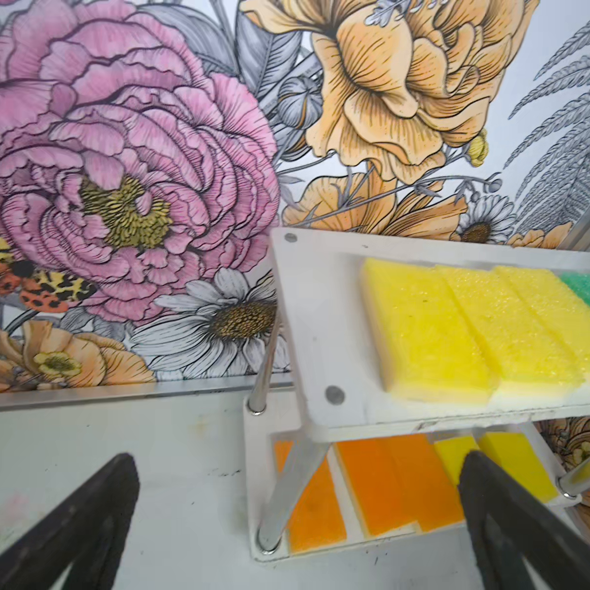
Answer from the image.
How much more forward travel do the fingers need to be level with the yellow rectangular foam sponge at column 428, row 349? Measure in mm.
117
Does the yellow rectangular foam sponge at column 428, row 349 lie on the left-hand or right-hand side of the gripper?
right
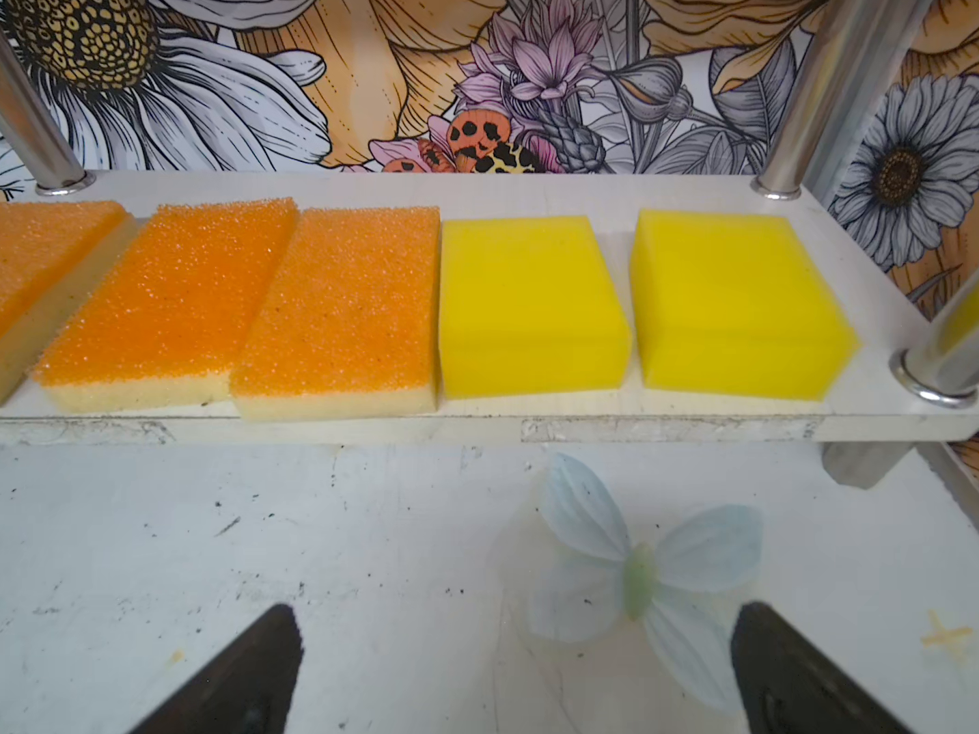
How much more forward travel do the fingers need to be level with the metal post at column 58, row 171? Measure in mm.
237
Does the metal post at column 58, row 171 lie on the left-hand or right-hand side of the gripper?
left
